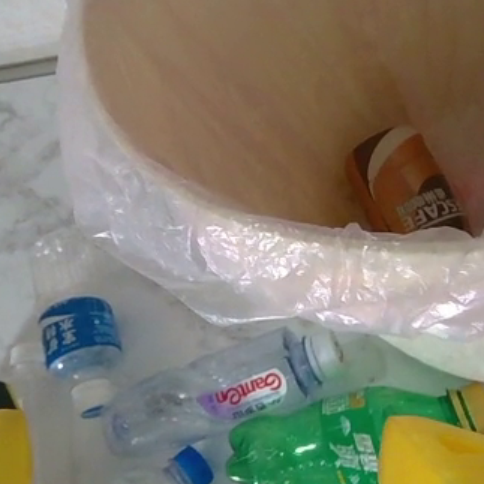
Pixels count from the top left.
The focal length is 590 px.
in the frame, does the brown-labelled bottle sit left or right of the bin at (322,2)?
right
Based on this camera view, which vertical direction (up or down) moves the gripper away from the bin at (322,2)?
down
